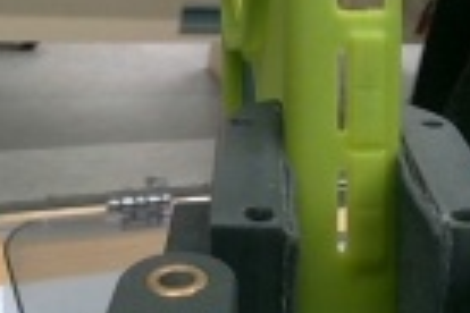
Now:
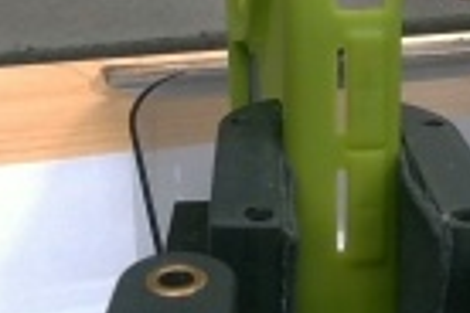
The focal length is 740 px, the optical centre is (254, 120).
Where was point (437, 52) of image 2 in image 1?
hidden
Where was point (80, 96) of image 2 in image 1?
out of view
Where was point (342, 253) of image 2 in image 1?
moved
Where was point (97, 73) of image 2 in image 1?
out of view
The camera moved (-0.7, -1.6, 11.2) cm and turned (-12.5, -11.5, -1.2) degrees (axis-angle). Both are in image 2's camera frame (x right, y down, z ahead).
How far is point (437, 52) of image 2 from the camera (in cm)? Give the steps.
Match in image 1: hidden, so can't triangulate
Estimated depth ≈ 23.1 cm
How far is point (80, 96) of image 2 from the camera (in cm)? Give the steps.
Match in image 1: out of view, so can't triangulate
Estimated depth ≈ 37.5 cm
